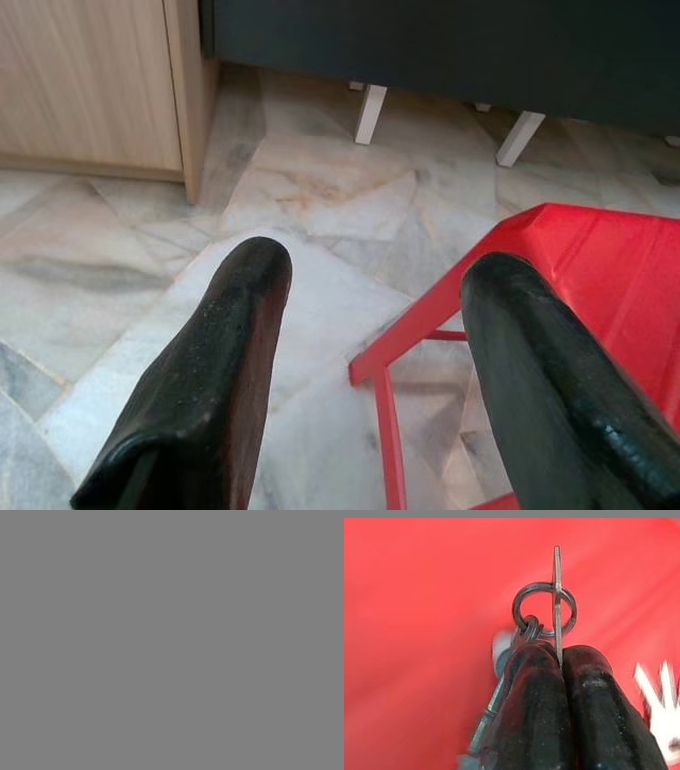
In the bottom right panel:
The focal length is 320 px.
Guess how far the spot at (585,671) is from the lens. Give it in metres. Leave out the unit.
0.07
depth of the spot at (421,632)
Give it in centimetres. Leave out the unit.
15
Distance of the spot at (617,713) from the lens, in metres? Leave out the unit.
0.06
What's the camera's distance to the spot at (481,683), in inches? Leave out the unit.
6
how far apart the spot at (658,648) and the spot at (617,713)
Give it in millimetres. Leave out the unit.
127
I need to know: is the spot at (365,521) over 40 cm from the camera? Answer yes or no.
no
